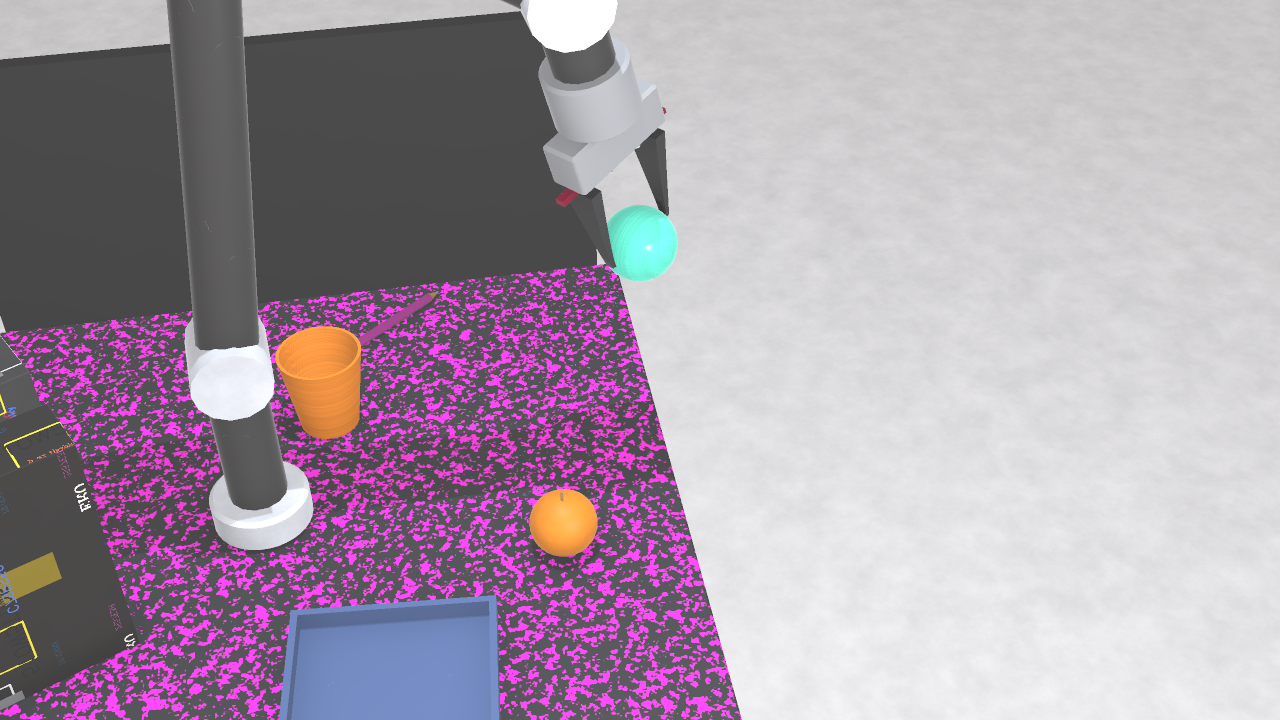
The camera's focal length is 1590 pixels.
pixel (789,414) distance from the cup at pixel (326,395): 1.3 metres.
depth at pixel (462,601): 1.3 metres.
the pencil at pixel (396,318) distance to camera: 1.7 metres.
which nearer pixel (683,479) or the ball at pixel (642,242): The ball at pixel (642,242).
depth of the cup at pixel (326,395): 1.5 metres.
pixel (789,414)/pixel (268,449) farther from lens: Pixel (789,414).
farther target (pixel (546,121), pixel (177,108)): Pixel (546,121).
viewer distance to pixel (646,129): 1.3 metres.
